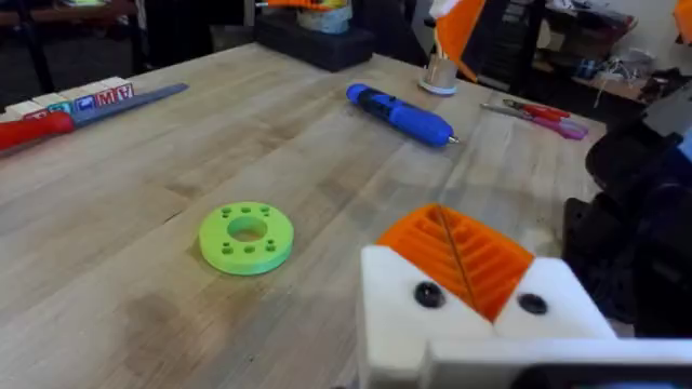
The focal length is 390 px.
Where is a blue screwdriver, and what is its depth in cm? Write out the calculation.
Position in the image: (414, 120)
Endpoints: (348, 88), (456, 142)
Apparent span = √((456 − 348)² + (142 − 88)²) = 121 px
Real span ≈ 20.8 cm
Depth = focal length × real span / apparent span = 390 × 20.8 / 121 = 67.0 cm
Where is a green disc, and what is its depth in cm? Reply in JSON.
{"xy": [245, 230], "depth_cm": 39.6}
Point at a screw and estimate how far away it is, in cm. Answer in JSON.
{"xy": [428, 295], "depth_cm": 11.5}
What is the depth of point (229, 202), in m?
0.437
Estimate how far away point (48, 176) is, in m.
0.426
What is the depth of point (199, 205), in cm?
42.6
